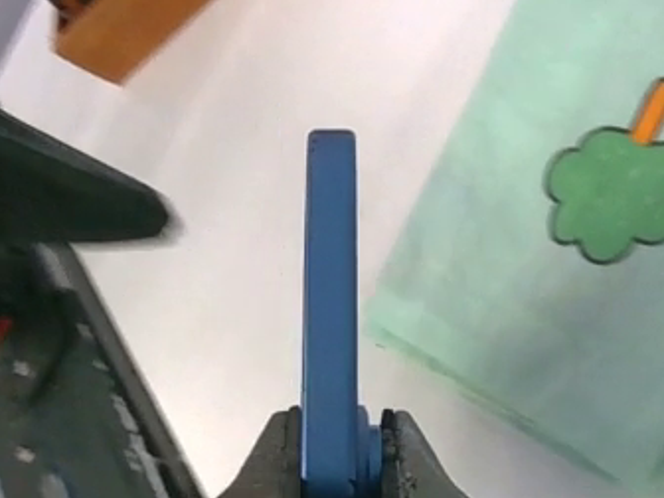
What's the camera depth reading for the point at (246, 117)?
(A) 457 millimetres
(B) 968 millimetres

A

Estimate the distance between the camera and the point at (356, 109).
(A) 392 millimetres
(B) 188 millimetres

A

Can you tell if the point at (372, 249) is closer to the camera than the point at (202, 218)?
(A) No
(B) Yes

B

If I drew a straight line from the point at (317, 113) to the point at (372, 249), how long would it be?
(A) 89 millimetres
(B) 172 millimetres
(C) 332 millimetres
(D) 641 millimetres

A

